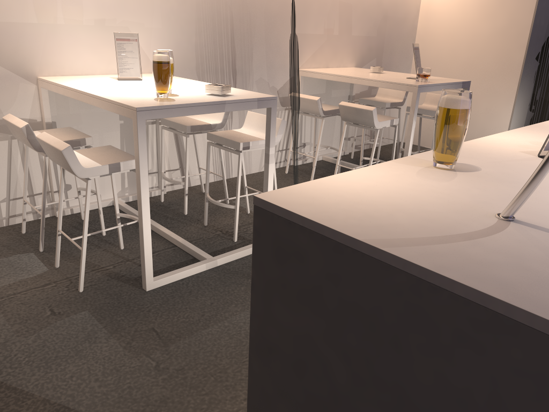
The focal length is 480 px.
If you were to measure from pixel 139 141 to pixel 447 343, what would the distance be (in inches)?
79.5

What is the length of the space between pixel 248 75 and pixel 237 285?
256 cm

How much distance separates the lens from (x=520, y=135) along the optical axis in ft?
7.08

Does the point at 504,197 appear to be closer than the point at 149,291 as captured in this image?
Yes

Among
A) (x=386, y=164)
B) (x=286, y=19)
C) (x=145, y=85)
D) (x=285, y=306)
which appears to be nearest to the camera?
(x=285, y=306)

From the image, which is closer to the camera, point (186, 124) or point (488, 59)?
point (186, 124)

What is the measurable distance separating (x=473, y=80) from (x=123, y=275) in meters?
5.12

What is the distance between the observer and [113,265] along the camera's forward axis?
311cm

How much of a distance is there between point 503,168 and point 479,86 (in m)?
5.02

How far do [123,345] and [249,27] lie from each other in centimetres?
335

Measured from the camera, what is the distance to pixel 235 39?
4.54 metres

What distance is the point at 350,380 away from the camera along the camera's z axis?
1110 millimetres

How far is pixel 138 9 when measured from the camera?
3.83m

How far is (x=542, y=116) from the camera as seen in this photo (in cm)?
450

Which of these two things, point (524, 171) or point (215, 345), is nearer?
point (524, 171)

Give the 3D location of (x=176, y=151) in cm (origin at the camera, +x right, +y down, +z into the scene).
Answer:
(-92, -52, 446)

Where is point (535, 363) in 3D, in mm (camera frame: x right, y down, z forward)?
(428, 258, 779)

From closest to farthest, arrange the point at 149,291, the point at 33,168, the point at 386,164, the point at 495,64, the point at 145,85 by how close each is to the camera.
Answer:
the point at 386,164, the point at 149,291, the point at 145,85, the point at 33,168, the point at 495,64

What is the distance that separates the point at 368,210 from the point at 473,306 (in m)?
0.39

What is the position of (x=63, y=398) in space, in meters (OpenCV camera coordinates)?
(-0.89, 0.82, 2.01)

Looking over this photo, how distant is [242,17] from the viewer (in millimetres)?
4523

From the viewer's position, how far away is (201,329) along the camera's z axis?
251 centimetres

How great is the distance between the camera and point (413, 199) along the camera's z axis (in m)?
1.26
